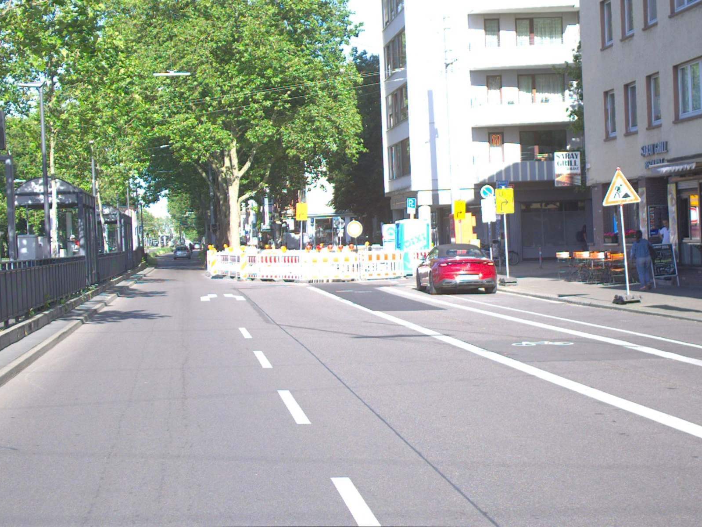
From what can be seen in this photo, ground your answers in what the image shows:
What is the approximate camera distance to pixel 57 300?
2776 centimetres

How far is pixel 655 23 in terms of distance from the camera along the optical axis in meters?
41.2

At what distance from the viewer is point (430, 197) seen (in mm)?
73975

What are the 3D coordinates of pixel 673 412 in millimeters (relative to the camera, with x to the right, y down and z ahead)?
(2949, 1354, 13820)

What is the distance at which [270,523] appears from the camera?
8358 mm

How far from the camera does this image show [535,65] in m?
72.1

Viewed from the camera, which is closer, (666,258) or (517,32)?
(666,258)

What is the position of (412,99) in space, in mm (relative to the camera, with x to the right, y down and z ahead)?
(3203, -8501, 78413)

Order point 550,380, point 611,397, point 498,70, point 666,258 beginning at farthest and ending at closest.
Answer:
point 498,70
point 666,258
point 550,380
point 611,397

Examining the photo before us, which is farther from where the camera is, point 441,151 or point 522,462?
point 441,151

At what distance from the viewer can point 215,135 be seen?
7960 cm

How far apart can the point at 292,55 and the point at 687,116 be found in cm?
4091

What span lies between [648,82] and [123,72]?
15.6 m

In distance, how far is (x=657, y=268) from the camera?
38.0 metres

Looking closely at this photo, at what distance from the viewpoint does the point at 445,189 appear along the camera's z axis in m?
73.6

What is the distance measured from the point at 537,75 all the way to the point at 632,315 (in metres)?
44.5

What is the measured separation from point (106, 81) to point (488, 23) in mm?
41972

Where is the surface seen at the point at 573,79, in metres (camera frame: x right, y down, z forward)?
(11.01, -9.04, 74.53)

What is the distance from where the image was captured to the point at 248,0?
77.0 metres

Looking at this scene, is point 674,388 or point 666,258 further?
point 666,258

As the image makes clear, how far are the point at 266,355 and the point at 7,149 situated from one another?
22.5 ft

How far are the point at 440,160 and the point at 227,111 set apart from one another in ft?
41.3

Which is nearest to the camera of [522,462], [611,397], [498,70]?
[522,462]
